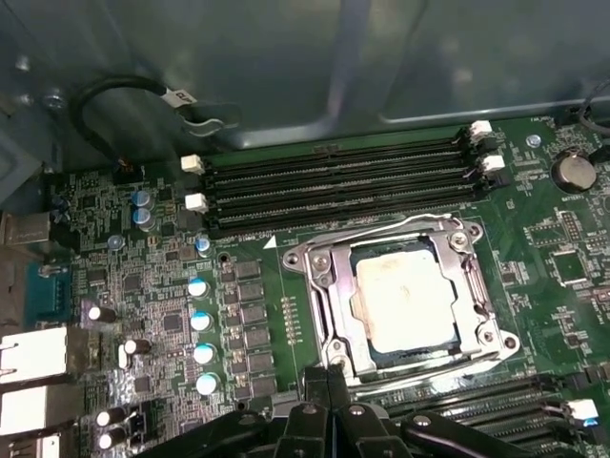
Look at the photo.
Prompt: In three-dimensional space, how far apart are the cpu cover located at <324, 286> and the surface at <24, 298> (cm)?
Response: 12.7 cm.

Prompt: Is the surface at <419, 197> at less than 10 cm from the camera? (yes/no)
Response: No.

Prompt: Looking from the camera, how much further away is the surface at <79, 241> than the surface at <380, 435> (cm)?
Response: 8.3 cm.

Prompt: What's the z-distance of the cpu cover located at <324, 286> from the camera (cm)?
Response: 17.6 cm.

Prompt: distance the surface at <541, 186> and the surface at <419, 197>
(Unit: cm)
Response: 7.1 cm.

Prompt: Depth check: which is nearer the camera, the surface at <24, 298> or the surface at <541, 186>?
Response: The surface at <24, 298>.

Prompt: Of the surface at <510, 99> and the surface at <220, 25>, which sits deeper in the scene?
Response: The surface at <510, 99>.

